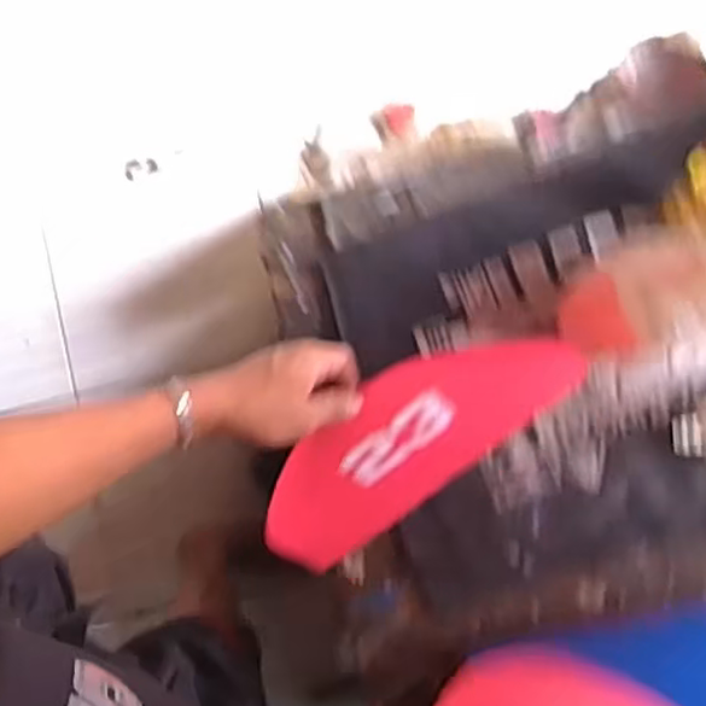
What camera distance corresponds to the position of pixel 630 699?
0.745 meters

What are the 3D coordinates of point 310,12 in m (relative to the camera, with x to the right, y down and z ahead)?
(-0.085, -0.616, 1.484)

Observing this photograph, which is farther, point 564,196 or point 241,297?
point 241,297

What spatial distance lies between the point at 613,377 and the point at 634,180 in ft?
0.604

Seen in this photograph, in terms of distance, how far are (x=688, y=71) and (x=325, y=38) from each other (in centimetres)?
60.3

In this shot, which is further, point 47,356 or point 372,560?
point 47,356

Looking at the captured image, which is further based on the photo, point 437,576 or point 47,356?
point 47,356

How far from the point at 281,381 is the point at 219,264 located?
0.903m

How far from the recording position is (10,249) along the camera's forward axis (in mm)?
1430

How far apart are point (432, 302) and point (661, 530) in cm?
29.6

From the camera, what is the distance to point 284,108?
1.494m

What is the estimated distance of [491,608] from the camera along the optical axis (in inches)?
31.71

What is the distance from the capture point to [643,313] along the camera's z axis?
0.633 metres

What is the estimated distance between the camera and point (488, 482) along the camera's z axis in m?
0.814

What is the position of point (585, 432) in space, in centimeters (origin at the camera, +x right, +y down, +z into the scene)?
(20.9, 7.5, 81.5)

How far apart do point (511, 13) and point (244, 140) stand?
497 millimetres

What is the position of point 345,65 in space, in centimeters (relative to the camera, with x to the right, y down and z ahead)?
(-2.3, -51.9, 149.3)

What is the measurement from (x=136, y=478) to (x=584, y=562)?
2.712 feet

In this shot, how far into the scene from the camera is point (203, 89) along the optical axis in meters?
1.488

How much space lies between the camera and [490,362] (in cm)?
77.4

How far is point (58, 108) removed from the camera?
4.809ft
